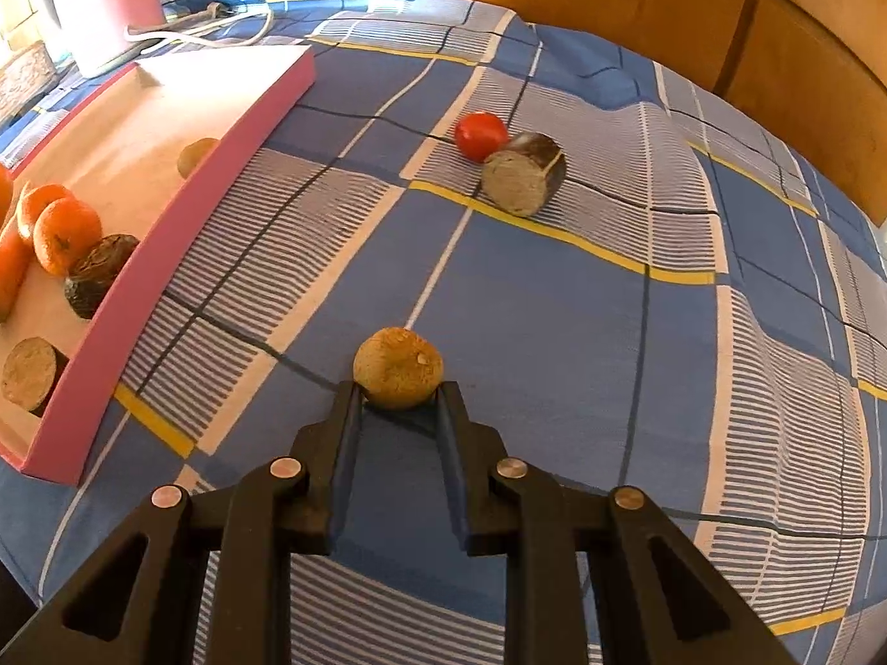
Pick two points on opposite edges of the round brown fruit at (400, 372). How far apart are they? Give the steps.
Actual size ~ 2.6 cm
Edges: (375, 333), (420, 404)
Apparent size = sqrt((420 - 375)**2 + (404 - 333)**2) = 84 px
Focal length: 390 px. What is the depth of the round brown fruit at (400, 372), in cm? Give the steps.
Depth = focal length * actual size / apparent size = 390 * 2.6 / 84 = 12.1 cm
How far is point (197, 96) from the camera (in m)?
0.253
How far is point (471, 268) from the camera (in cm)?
16.2
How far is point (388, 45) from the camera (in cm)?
29.8
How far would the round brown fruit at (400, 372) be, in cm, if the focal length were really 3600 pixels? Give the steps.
Depth = focal length * actual size / apparent size = 3600 * 2.6 / 84 = 111.4 cm
